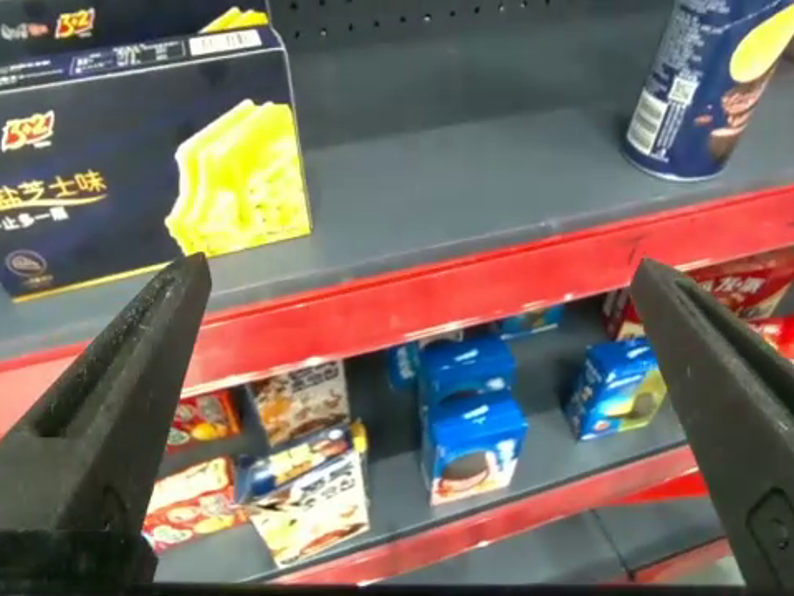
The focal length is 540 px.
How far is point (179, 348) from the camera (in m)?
0.108
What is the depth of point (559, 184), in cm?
33.3
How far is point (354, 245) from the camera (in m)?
0.296
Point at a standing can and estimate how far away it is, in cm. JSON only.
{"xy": [710, 83], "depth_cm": 29.2}
